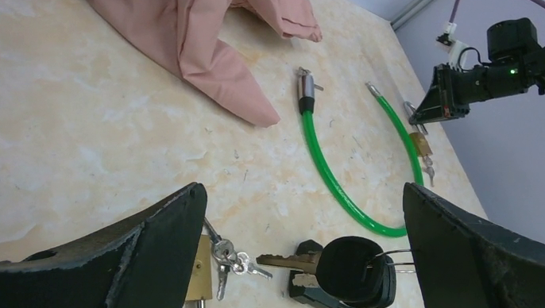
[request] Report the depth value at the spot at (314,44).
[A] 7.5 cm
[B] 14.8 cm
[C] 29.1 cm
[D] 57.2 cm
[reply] [D]
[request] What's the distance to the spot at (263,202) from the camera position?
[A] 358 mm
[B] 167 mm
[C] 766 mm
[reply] [A]
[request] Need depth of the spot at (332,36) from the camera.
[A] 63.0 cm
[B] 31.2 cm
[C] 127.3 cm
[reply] [A]
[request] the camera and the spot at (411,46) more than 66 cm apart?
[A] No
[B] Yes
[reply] [B]
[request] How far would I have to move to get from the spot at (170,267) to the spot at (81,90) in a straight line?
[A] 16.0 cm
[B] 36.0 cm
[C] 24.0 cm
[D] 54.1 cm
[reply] [C]
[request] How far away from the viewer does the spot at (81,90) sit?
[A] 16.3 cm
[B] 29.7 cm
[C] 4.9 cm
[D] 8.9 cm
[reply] [B]
